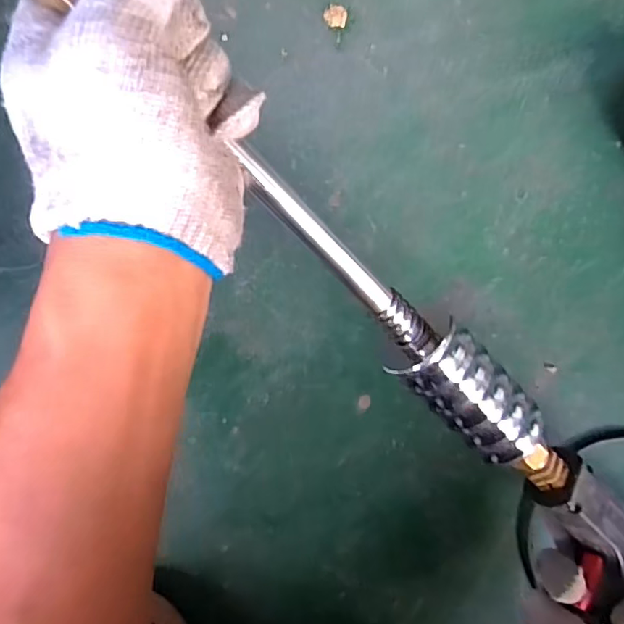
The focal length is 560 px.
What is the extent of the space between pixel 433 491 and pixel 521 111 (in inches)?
13.42

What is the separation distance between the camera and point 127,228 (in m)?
0.170

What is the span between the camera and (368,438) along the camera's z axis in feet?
1.624

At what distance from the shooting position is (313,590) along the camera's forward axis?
0.496 metres

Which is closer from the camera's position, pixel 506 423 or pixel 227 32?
pixel 506 423

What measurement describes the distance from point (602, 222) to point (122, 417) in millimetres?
448

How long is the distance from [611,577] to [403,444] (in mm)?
172

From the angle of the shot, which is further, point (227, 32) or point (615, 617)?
point (227, 32)

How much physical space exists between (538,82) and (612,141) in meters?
0.083

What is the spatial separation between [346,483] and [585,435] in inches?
8.30

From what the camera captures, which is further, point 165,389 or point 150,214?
point 165,389

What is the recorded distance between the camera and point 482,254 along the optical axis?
48.9cm

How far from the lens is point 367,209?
1.590ft

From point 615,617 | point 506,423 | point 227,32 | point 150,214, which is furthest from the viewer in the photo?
point 227,32

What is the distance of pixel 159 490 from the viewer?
22.0cm

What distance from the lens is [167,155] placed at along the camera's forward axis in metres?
0.172

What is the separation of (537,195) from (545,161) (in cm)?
3.1

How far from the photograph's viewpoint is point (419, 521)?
1.633 feet

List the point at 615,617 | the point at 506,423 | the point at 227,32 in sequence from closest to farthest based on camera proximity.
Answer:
the point at 506,423, the point at 615,617, the point at 227,32

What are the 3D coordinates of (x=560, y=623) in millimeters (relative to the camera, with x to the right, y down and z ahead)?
(157, 194, 373)

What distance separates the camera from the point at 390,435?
1.618 ft

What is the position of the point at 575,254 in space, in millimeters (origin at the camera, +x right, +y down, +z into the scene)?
(232, -53, 487)

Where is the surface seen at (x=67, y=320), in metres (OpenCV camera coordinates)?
(-0.075, 0.002, 0.174)
